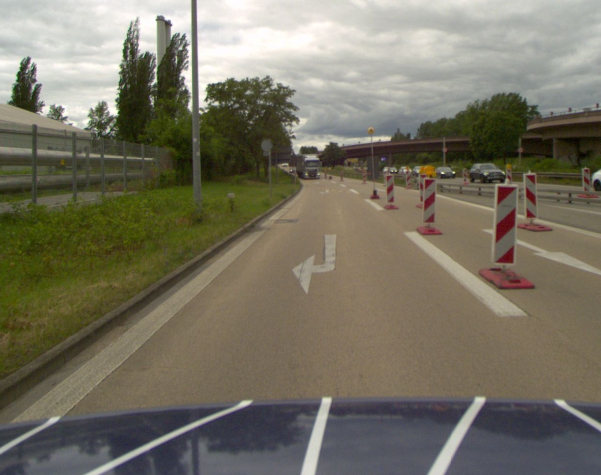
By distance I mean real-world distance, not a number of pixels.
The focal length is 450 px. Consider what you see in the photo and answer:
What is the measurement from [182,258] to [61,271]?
6.26 ft

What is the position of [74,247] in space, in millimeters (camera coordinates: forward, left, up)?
(8743, 4142, -137)

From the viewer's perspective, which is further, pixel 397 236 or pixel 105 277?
pixel 397 236

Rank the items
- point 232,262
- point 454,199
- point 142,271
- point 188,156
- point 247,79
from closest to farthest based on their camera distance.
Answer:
point 142,271 < point 232,262 < point 454,199 < point 188,156 < point 247,79

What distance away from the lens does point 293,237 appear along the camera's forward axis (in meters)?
11.4

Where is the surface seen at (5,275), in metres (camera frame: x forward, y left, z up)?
(7.29, 4.42, -0.52)

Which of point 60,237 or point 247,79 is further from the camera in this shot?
point 247,79

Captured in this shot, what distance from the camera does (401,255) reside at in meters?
8.65

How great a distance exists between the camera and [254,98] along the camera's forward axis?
41.4m

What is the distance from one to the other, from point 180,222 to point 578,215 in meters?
12.0

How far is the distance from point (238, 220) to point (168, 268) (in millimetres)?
6492

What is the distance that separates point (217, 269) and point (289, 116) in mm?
37317

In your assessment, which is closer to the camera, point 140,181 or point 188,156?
point 140,181

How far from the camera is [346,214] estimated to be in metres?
16.4

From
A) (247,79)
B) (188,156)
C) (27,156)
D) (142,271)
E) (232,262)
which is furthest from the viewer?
(247,79)

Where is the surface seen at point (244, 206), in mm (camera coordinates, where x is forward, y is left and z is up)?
(18773, 2264, 1345)

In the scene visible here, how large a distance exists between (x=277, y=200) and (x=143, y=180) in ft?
22.0

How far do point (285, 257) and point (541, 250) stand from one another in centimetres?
490

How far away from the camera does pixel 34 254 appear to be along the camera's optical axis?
8.50m

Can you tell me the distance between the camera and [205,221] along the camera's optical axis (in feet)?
42.3

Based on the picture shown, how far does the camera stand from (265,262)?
856 cm

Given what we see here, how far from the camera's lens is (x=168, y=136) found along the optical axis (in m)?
28.1

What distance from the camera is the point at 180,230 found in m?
12.0
